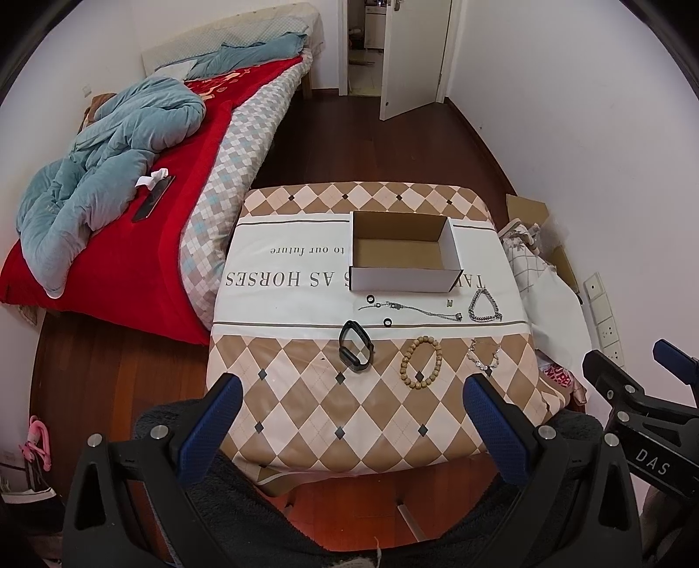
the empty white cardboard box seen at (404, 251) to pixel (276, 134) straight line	1572 mm.
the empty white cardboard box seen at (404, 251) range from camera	504 mm.
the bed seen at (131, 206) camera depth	515 mm.
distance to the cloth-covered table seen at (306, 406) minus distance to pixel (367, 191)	-215 mm.
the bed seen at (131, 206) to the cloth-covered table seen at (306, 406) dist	686 mm.
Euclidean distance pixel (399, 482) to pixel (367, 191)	821 mm.
